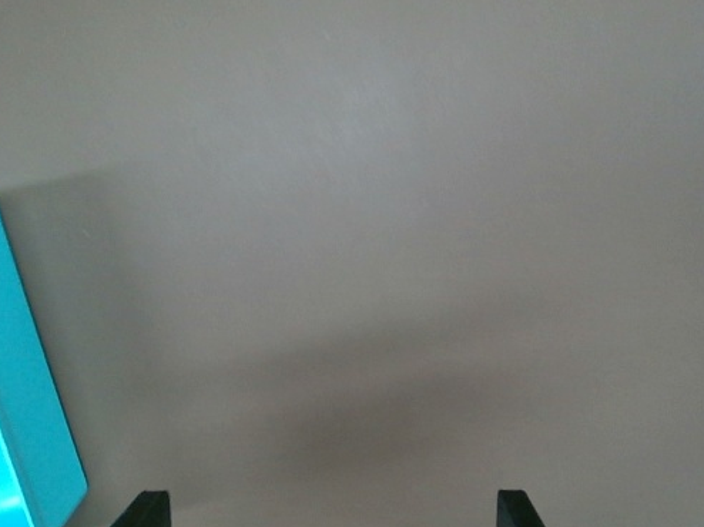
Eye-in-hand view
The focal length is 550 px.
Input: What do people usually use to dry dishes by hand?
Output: A tea towel
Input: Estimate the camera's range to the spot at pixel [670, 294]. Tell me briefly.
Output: About 20.6 in.
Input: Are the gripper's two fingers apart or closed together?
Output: They are apart, with a wide gap between them.
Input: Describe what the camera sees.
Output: The view is mostly a plain, smooth grey-brown surface with soft shadows across it. A bright turquoise object is partly visible at the left edge. Two dark gripper tips poke in from the bottom.
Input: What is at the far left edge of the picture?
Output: Part of a bright turquoise object with flat sides
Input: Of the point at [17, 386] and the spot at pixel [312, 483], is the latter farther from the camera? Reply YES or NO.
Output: YES
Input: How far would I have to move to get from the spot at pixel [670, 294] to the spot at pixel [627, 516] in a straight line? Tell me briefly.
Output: Approximately 9.2 in.
